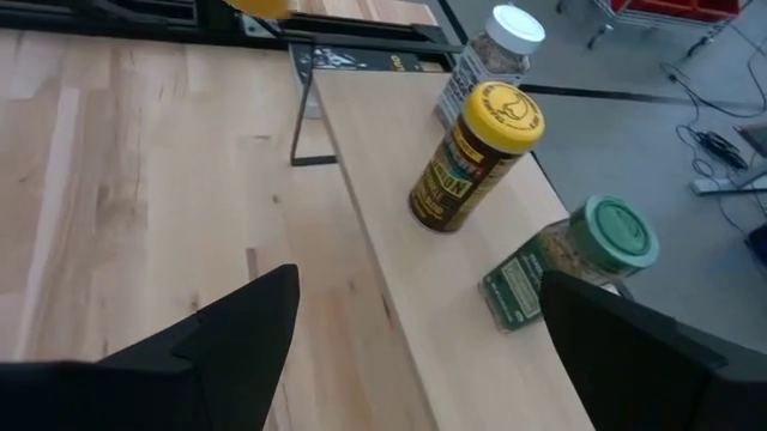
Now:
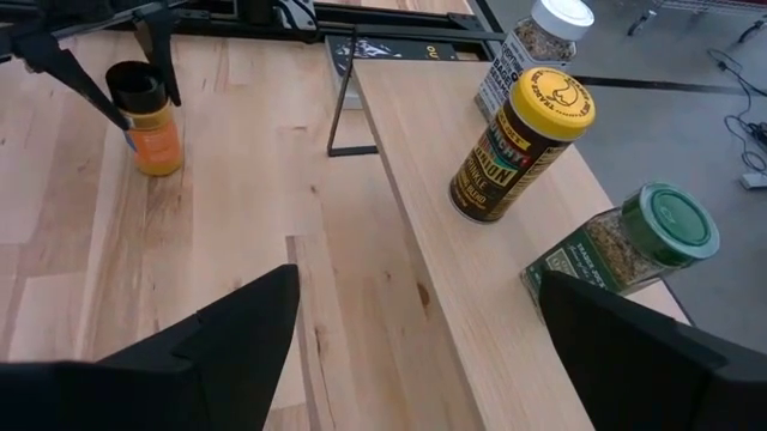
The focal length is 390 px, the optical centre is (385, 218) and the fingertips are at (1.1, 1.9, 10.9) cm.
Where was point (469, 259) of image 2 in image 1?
[428, 270]
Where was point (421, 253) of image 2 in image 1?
[380, 266]
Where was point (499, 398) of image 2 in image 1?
[456, 408]
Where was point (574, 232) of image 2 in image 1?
[527, 243]
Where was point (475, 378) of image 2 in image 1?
[433, 390]
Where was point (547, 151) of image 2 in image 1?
[499, 163]
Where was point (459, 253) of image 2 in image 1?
[418, 264]
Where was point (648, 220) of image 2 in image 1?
[593, 231]
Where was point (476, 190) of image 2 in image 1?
[434, 202]
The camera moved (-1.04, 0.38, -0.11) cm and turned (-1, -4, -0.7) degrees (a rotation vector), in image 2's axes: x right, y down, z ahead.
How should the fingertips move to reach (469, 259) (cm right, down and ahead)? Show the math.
In image 1: (428, 270)
Lens distortion: small
With the camera's turn undone = (428, 270) rotated by (1, 4, 0.7) degrees = (455, 264)
Shift in x = 455 - 469 = -14 px
Pixels from centre = 455 - 385 = 70 px
Depth = (focal length × move right - pixels from centre × move ahead) / shift = (390 × (-1.04) - 70 × (-0.11)) / (-14) = (-405.6 - (-7.7)) / (-14) = -397.9 / (-14) = 28.4 cm
Right of the camera = (x - centre x) × depth / focal length = (469 - 385) × 28.4 / 390 = 6.1 cm
Down from the camera = (y - centre y) × depth / focal length = (259 - 218) × 28.4 / 390 = 3.0 cm
Offset = (right, down, depth) - fingertips = (6.1, 3.0, 28.4) - (1.1, 1.9, 10.9) = (5.0, 1.1, 17.5) cm
Would the fingertips close on that exact spot? no
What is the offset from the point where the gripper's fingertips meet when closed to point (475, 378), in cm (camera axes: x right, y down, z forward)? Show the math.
In image 1: (433, 390)
Lens distortion: small
With the camera's turn undone = (433, 390) rotated by (1, 4, 0.7) degrees = (458, 384)
Shift in x = 458 - 475 = -17 px
Pixels from centre = 458 - 385 = 73 px
Depth = (focal length × move right - pixels from centre × move ahead) / shift = (390 × (-1.04) - 73 × (-0.11)) / (-17) = (-405.6 - (-8.03)) / (-17) = -397.57 / (-17) = 23.4 cm
Right of the camera = (x - centre x) × depth / focal length = (475 - 385) × 23.4 / 390 = 5.4 cm
Down from the camera = (y - centre y) × depth / focal length = (378 - 218) × 23.4 / 390 = 9.6 cm
Offset = (right, down, depth) - fingertips = (5.4, 9.6, 23.4) - (1.1, 1.9, 10.9) = (4.3, 7.7, 12.5) cm
Would the fingertips close on that exact spot? no
